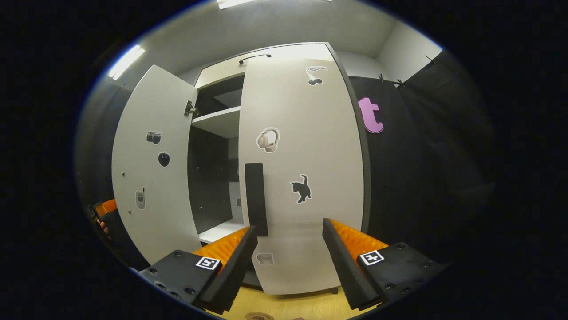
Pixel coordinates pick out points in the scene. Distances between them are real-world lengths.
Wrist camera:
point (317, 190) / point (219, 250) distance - 20.8 cm
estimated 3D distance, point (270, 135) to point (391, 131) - 88.8 cm
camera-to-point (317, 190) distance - 25.8 cm
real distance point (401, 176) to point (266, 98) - 95.1 cm
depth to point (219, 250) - 8.5 cm
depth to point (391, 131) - 72.8 cm
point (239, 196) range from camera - 71.3 cm
